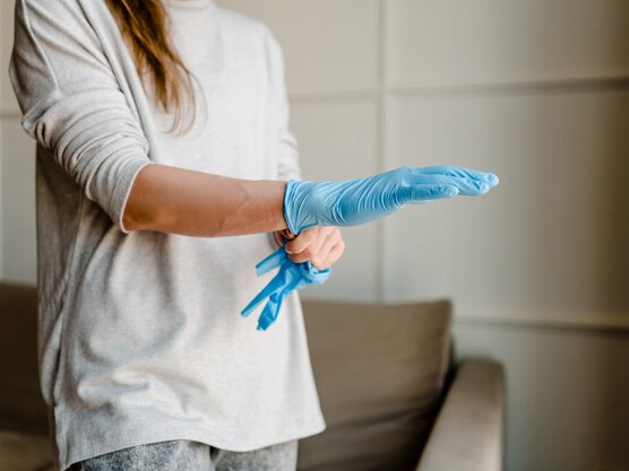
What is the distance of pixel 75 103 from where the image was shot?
2.18 ft

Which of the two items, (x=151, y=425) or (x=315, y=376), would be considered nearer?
(x=151, y=425)

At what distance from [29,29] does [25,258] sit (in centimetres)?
162

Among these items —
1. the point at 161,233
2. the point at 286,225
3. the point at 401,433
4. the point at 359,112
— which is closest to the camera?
the point at 286,225

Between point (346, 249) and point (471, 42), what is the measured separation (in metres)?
0.64

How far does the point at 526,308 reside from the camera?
164 centimetres

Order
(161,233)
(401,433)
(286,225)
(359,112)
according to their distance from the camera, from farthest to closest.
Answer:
(359,112)
(401,433)
(161,233)
(286,225)

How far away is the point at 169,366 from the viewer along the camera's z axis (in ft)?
2.33

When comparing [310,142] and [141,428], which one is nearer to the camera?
[141,428]

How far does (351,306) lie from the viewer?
5.28 feet

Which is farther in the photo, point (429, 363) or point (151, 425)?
point (429, 363)

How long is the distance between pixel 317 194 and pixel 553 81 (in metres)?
1.19

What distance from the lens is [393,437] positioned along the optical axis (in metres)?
1.46

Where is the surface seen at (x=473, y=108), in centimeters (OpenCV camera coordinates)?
(41, -33, 167)

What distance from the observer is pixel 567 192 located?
1.60 m

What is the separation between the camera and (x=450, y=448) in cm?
101

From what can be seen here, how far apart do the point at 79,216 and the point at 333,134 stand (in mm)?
1135

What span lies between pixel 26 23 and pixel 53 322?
341 mm

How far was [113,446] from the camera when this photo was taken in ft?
2.18

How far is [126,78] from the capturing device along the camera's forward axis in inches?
29.6

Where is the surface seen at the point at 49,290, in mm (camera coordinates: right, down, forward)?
(-319, 67, 770)

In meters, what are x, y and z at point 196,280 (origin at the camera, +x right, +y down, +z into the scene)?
(-0.14, 0.05, 0.76)

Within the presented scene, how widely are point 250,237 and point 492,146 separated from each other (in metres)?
1.01
